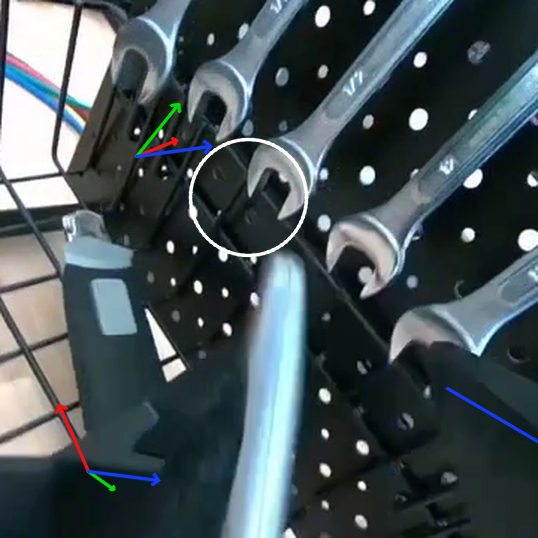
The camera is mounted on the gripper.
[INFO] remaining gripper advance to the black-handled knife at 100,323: 7.7 centimeters.
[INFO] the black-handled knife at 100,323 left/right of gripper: Left.
